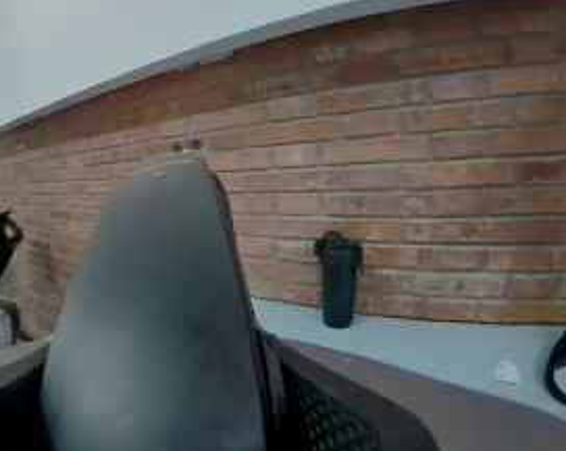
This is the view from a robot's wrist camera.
(1) Tell me the distance between the telephone located at <152, 416> and the point at <75, 88>. Answer in cm. A rough figure will do. Say it as you would aloud.
Solution: One hundred eight centimetres
(2) Can you measure the point at <28, 354> to the point at <130, 250> (cm)? A rough figure will do. Say it as you would aloud.
Solution: Five centimetres
(3) Is it the point at <246, 119> or the telephone located at <152, 416> that's farther from the camera?
Solution: The point at <246, 119>
(4) Can you tell how far the point at <28, 354> is from the camera (cm)? A rough figure will do. Say it as you would aloud.
Solution: Seven centimetres
(5) Is the point at <130, 250> less than 7 centimetres out from the lens?
Solution: Nope
(6) Which sits further from the lens, the point at <410, 229> or the point at <313, 296>?
Solution: The point at <313, 296>
(7) What distance is the point at <75, 88> from the camera at (cm)? A rough figure will do. Say it as you would aloud.
Solution: Eighty centimetres
